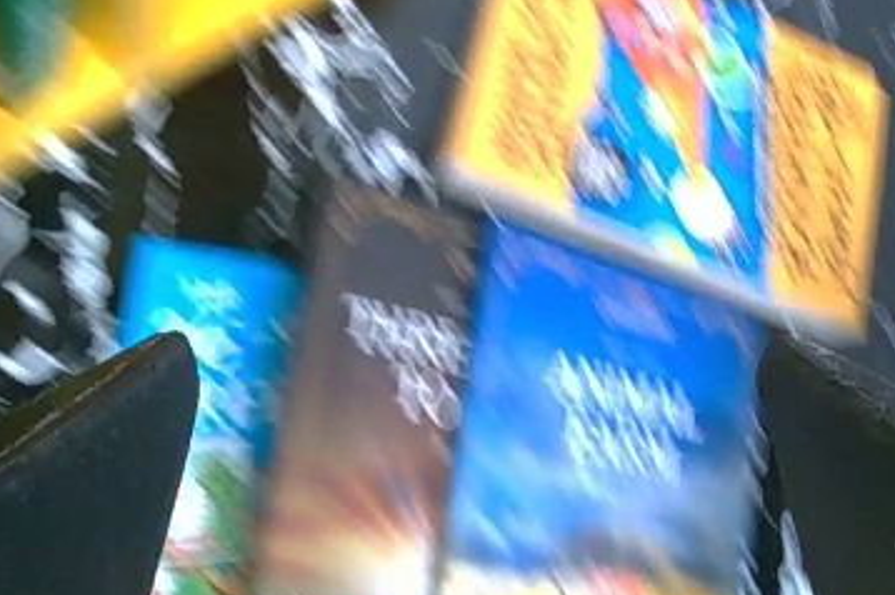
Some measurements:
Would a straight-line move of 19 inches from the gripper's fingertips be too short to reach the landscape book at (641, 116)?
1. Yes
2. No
2

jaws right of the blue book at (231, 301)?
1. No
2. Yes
2

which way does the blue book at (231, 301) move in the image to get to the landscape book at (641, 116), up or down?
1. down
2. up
2

